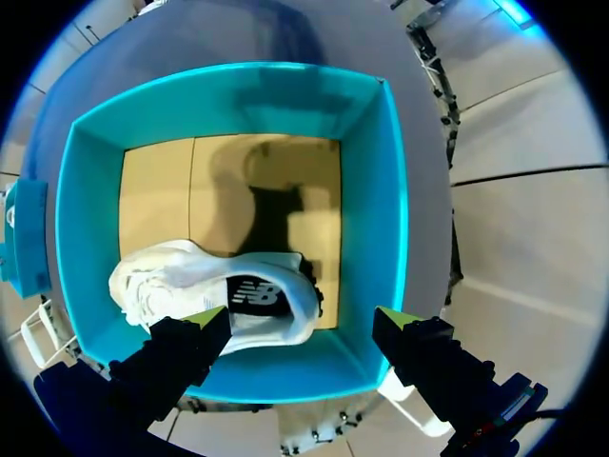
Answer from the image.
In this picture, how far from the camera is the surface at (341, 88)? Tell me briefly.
15.1 centimetres, roughly.
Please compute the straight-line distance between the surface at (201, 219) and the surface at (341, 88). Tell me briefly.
I'd say 23.3 centimetres.
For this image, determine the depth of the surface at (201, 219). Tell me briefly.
Maybe 25.0 centimetres.
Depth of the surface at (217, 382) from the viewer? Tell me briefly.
Estimated at 15.2 centimetres.
